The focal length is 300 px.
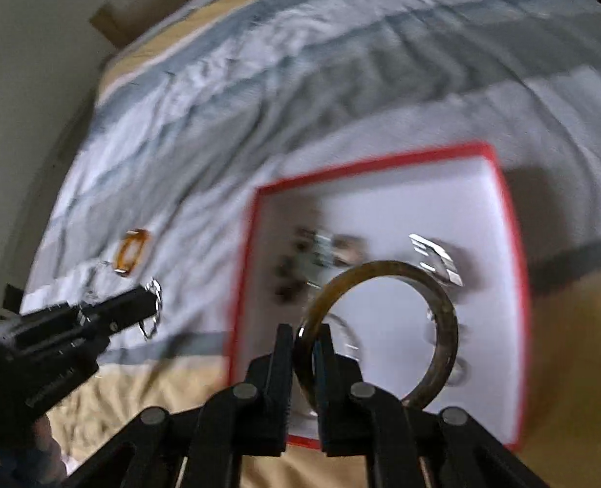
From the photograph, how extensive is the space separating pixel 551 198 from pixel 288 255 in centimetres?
22.8

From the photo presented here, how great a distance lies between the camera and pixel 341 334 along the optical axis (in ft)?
0.705

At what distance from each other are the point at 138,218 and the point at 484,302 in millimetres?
463

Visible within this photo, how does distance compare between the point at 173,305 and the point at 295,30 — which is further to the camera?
the point at 295,30

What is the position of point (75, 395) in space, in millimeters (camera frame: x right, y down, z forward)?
(-367, 242, 338)

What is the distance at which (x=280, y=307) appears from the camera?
0.810 ft

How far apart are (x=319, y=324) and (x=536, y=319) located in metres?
0.155

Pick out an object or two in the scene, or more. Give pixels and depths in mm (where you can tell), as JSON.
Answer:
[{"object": "box", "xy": [516, 267], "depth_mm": 153}, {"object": "dark bangle", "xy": [447, 316]}]

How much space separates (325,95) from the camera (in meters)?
0.339

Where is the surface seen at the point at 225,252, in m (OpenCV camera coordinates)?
(-0.077, 0.008, 0.303)

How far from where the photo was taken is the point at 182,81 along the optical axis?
65.7 cm

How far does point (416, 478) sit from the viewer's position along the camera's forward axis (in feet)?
0.145

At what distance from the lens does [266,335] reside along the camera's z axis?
24.1 cm

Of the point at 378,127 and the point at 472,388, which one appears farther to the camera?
the point at 378,127

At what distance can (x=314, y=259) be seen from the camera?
250 mm

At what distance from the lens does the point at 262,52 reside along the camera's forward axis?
510 mm

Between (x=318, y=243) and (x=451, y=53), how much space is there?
28.7 centimetres

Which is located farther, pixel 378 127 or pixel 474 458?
pixel 378 127
